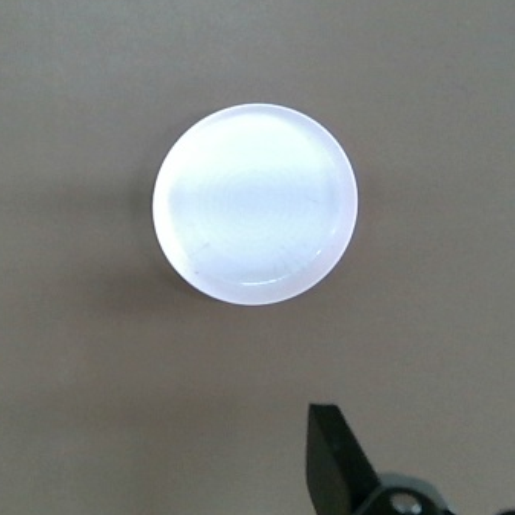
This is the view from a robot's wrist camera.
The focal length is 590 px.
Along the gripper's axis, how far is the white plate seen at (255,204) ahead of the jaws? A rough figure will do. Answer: 15 in ahead.
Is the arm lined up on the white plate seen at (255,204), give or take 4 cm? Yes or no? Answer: no
